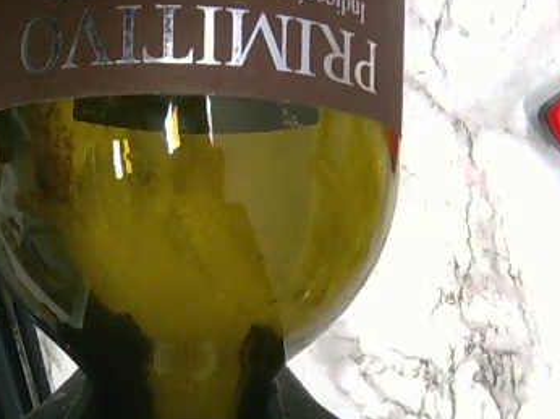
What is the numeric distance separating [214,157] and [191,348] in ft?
0.10

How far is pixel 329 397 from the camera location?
280 mm

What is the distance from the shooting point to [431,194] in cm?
26.3

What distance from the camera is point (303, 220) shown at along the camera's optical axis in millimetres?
89

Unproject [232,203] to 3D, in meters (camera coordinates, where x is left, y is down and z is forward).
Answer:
(0.006, -0.001, 0.084)

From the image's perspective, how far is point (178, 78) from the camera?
7.9cm

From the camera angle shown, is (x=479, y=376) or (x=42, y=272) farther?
(x=479, y=376)

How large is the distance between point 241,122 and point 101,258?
2.7 cm

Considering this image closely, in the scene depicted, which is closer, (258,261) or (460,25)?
(258,261)

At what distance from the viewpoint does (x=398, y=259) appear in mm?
268

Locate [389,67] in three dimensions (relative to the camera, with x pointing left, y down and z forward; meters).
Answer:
(-0.016, -0.021, 0.100)

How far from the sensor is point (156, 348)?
0.09 m

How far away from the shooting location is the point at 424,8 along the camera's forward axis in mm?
252

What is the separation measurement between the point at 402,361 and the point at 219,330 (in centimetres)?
20.0

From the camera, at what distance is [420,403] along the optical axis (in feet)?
0.91

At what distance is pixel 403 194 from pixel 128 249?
192 mm

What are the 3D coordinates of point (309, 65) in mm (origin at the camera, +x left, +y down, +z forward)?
(-4, -18, 86)

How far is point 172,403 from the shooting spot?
0.10 meters

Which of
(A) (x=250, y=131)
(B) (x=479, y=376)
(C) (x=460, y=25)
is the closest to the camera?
(A) (x=250, y=131)

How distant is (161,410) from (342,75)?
0.06 meters

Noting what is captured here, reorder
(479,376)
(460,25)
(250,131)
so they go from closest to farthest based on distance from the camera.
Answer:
(250,131), (460,25), (479,376)
